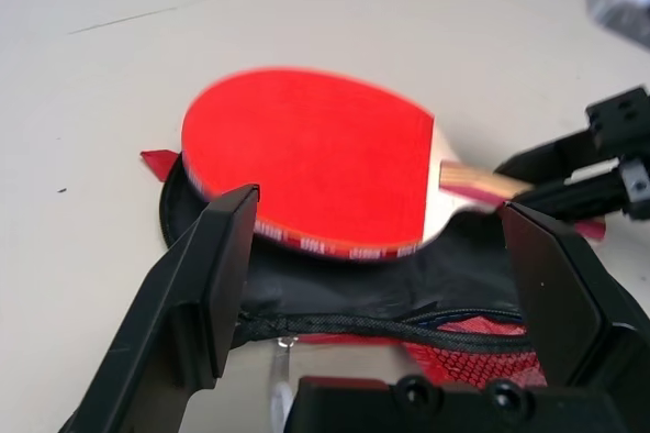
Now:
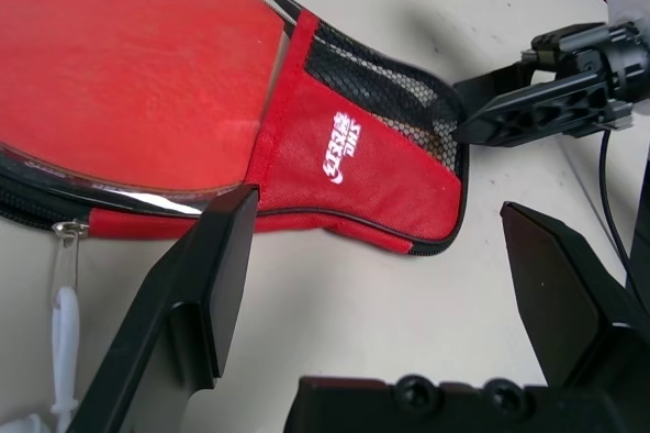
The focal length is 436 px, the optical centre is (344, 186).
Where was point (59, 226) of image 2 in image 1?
[274, 332]
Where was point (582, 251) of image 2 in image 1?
on the gripper
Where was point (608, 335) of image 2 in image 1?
on the gripper
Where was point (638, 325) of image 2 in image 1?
on the gripper
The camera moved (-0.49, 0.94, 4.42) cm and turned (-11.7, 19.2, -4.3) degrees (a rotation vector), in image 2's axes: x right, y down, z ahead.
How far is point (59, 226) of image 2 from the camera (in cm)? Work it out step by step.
In image 1: (274, 332)
Lens distortion: small
Without the rotation = (274, 332) rotated by (11.7, -19.2, 4.3) degrees = (108, 237)
Shift in x = 108 - 59 = 49 px
Pixels from centre = 108 - 344 = -236 px
Depth = (focal length · move right - pixels from centre · move ahead) / shift = (436 · (-0.49) - (-236) · 4.42) / 49 = (-213.64 - (-1043.12)) / 49 = 829.48 / 49 = 16.9 cm
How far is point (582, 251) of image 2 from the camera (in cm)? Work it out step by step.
In image 1: it moves with the camera, so can't triangulate
Estimated depth ≈ 9.3 cm
